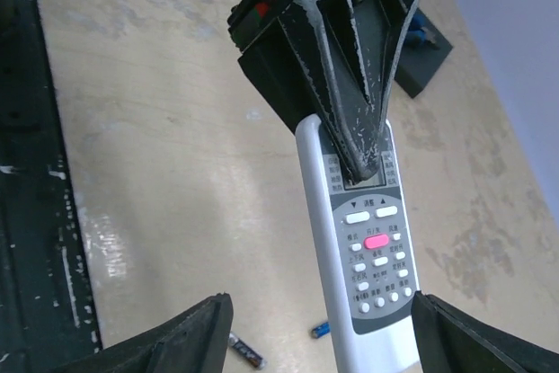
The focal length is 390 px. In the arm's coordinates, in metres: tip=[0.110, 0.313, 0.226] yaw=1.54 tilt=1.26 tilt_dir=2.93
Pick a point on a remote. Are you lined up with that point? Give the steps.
Remote: at (366, 270)
Where the gripper would land if lowered vertically: (196, 342)
Error right in the image ≈ 0.035 m
Error up in the image ≈ 0.018 m
Image right, in the arm's axes = (cos(yaw), sin(yaw)) = (cos(1.54), sin(1.54)) = (0.031, 1.000)
Image up, in the arm's axes = (-sin(yaw), cos(yaw)) = (-1.000, 0.031)
Move = error right × image right + error up × image up = 0.035 × (0.031, 1.000) + 0.018 × (-1.000, 0.031) = (-0.017, 0.036) m
Target = tip + move = (0.110, 0.313) + (-0.017, 0.036) = (0.093, 0.349) m
Length of the move = √((-0.017)² + 0.036²) = 0.040 m
Lined up (within 0.02 m)? 0.040 ≥ 0.02, so no
